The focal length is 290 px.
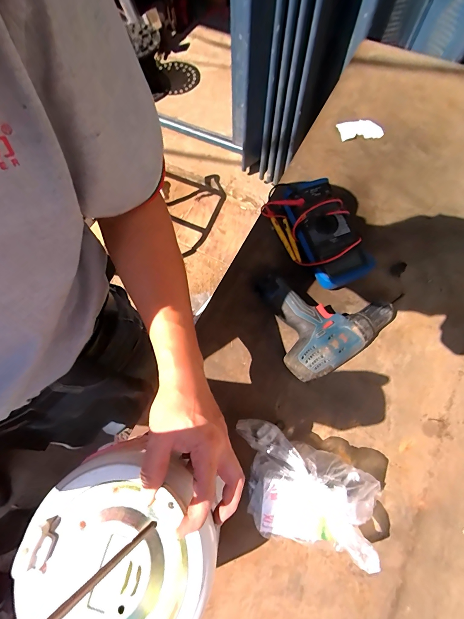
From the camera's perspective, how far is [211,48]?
187.9 cm

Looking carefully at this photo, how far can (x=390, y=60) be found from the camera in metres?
0.662

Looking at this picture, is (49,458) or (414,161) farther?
(49,458)

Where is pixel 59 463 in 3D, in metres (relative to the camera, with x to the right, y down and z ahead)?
(-0.778, 0.696, 1.307)

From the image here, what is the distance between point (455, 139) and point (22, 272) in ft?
2.536

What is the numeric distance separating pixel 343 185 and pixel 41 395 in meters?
0.625

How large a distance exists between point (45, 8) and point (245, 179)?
1.420 metres

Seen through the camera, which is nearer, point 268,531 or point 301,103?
point 268,531

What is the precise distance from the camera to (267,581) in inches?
15.10

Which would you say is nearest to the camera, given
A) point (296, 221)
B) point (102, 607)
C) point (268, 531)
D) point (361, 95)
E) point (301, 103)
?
point (102, 607)

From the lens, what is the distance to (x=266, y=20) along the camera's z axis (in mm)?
940

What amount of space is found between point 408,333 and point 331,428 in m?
0.203

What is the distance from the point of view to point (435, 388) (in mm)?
454

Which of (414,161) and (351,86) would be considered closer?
(414,161)

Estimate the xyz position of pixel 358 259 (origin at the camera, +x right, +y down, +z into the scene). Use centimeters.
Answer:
(21.0, -8.3, 48.0)

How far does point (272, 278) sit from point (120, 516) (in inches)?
14.31

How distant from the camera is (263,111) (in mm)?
1156

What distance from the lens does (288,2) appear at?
0.891 meters

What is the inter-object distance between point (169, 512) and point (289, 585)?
0.245 metres

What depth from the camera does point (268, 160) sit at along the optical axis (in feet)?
4.280

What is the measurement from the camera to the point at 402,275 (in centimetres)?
50.2

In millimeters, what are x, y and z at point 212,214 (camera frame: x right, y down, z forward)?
(-102, -500, 1527)

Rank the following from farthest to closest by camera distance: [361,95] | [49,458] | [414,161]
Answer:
[49,458]
[361,95]
[414,161]
